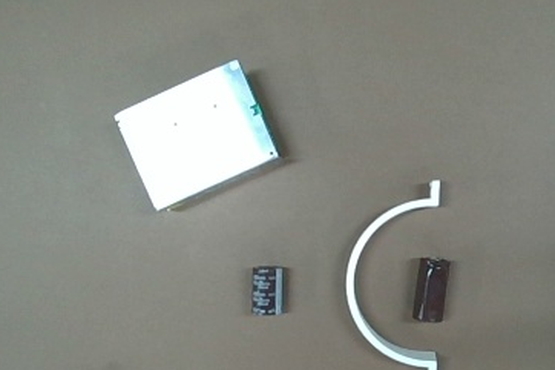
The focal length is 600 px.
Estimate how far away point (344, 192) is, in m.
0.599
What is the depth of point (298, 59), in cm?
58.8
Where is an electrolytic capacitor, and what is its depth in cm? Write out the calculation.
Pixel: (426, 287)
Edge pixels: (427, 321), (435, 258)
Size in the image = √((435 − 427)² + (321 − 258)²) = 64 px
True size ≈ 6.2 cm
Distance from the camera = focal length × true size ÷ size in the image = 600 × 6.2 ÷ 64 = 58.1 cm
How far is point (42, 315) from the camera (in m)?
0.621
